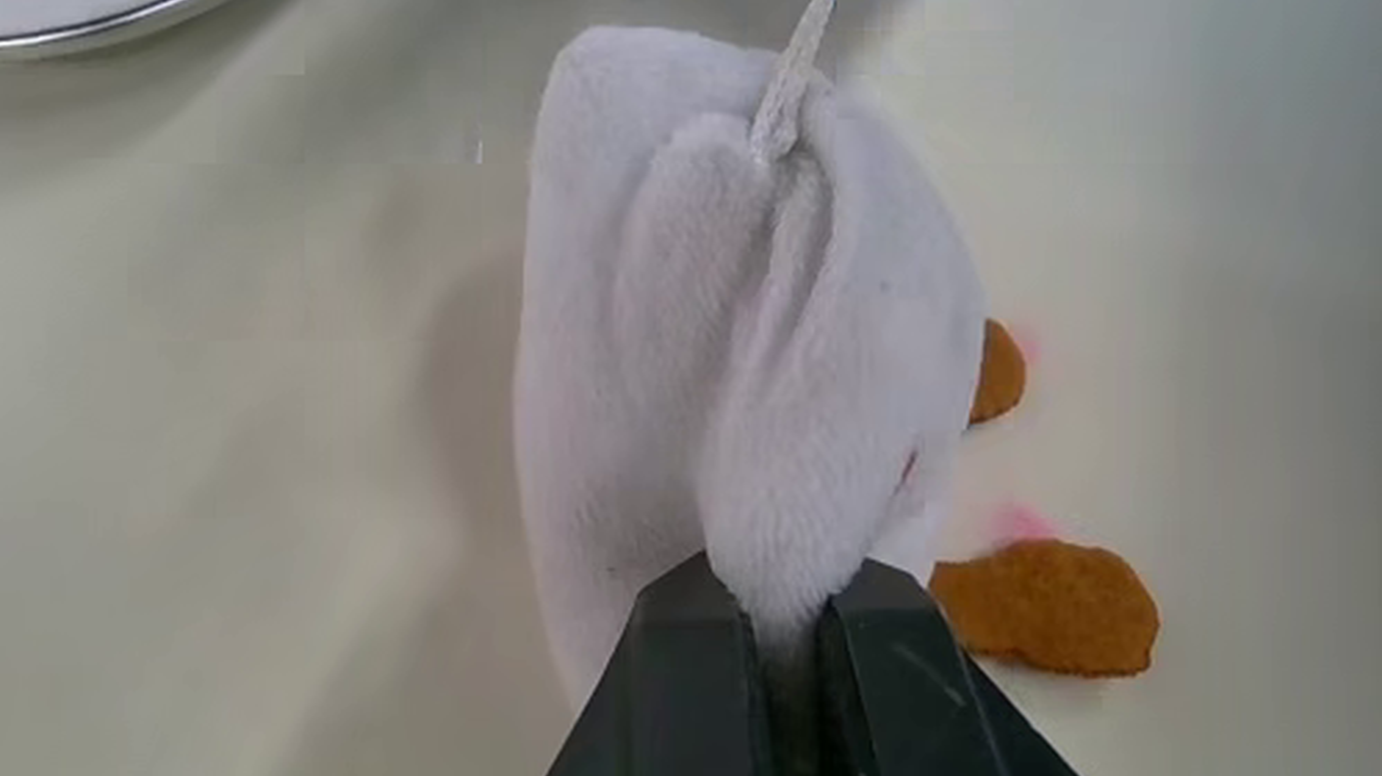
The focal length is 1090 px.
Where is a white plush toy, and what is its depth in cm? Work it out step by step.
Position in the image: (754, 306)
Edges: (528, 248), (979, 282)
Size in pixels = √((979 − 528)² + (282 − 248)²) = 452 px
Actual size ≈ 4.0 cm
Depth = focal length × actual size ÷ size in pixels = 1090 × 4.0 ÷ 452 = 9.6 cm
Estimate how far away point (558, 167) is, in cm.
9.8
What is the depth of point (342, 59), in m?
0.184
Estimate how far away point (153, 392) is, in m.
0.151
